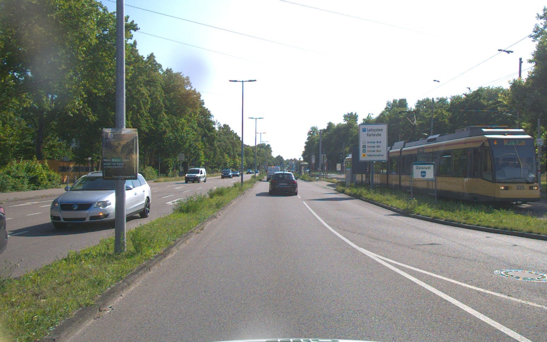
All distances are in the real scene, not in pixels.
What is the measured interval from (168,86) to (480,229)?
207 ft

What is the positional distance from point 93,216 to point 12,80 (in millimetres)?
24146

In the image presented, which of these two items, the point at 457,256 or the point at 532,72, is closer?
the point at 457,256

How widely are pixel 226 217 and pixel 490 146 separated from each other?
11.9m

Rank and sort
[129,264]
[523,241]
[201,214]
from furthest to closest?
[201,214], [523,241], [129,264]

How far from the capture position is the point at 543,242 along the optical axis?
407 inches

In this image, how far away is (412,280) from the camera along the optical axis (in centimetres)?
643

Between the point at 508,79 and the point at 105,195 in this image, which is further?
the point at 508,79

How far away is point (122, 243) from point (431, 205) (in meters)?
13.5

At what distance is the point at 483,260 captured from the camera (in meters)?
8.08

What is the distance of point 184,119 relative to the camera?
75.6m

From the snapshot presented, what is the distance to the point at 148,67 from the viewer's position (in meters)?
50.8

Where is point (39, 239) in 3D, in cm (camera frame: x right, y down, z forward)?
(-547, 156, 1056)

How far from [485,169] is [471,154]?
3.62 ft

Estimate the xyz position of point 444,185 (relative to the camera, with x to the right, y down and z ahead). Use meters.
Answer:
(8.46, 0.86, 23.32)

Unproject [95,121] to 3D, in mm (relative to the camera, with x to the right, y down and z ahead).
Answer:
(-17760, -4277, 44622)

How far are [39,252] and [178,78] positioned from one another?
65.4 metres

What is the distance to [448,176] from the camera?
2275cm

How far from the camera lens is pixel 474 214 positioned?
15.0 m

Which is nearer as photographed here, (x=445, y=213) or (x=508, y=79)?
(x=445, y=213)

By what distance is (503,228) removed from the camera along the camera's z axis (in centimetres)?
1243

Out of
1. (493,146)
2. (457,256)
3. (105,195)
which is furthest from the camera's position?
(493,146)

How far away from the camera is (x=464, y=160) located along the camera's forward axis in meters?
21.1
